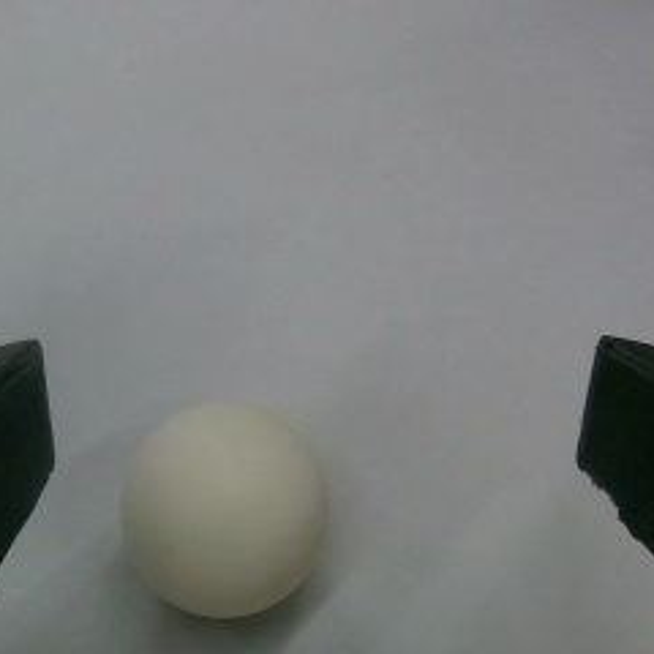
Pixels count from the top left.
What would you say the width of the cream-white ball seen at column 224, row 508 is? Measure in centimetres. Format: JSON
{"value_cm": 3.8}

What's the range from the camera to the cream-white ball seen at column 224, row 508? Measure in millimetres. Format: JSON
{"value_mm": 101}

